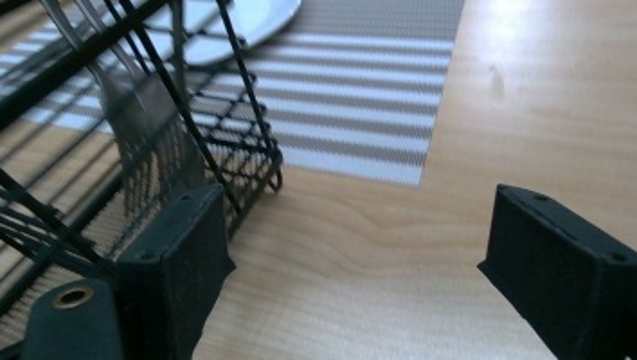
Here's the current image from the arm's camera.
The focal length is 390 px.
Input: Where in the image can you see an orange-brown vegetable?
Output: not visible
Input: Point to a fork.
Output: x=135, y=125
